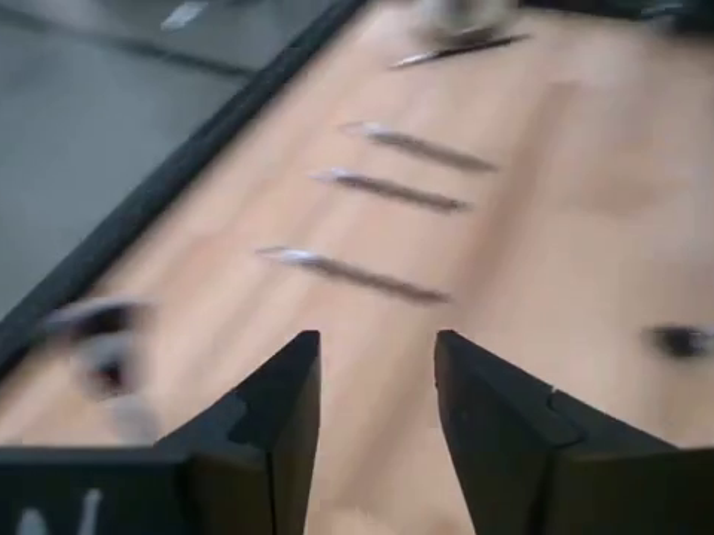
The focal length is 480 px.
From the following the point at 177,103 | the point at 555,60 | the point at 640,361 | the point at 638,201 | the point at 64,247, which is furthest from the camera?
the point at 177,103

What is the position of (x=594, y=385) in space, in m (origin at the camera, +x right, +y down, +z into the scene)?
(0.141, 0.071, 0.292)

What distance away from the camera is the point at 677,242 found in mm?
344

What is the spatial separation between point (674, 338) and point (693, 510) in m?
0.314

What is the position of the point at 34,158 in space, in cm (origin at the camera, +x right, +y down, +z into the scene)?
(-135.8, -46.1, 195.8)

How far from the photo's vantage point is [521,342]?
1.028 feet

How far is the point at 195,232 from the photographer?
1.308 feet

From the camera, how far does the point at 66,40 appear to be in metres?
2.521

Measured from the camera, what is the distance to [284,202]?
1.336ft

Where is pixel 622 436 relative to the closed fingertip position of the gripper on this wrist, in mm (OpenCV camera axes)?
(29, 2, -46)

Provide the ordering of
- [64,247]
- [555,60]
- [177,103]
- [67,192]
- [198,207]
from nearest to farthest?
[198,207], [555,60], [64,247], [67,192], [177,103]

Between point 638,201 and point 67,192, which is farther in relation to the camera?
point 67,192

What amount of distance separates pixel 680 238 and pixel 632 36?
25.5 centimetres

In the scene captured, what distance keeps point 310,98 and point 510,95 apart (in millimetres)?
194

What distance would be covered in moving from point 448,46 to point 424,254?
27.3cm

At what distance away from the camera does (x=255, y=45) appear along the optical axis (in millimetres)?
2254

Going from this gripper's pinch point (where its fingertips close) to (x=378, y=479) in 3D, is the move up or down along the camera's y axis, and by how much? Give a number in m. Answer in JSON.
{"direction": "down", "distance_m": 0.101}

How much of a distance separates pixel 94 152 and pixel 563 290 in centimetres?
207.5

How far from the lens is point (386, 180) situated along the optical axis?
0.409 m

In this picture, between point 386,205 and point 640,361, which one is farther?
point 386,205

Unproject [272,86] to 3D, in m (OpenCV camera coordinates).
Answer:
(-0.087, -0.186, 0.493)

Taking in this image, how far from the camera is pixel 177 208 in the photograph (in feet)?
1.370

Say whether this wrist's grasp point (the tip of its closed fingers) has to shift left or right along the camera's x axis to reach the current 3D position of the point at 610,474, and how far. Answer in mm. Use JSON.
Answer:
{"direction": "right", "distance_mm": 21}

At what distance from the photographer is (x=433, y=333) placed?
0.323 metres

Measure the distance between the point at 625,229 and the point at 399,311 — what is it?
0.575ft

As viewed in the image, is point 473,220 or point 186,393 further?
point 473,220

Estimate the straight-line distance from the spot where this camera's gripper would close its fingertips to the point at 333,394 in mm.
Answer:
206
